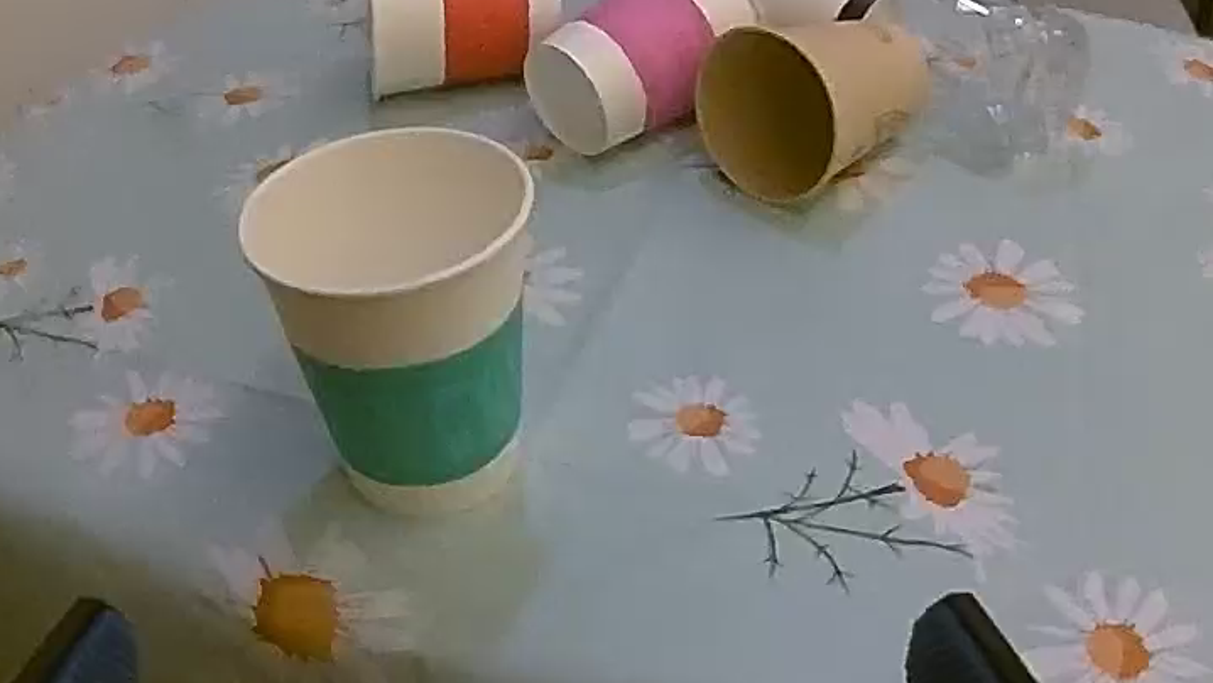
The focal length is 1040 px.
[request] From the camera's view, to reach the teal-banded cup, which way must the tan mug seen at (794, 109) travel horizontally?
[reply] left
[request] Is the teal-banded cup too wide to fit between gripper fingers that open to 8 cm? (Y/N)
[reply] N
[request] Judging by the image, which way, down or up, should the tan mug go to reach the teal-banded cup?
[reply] down
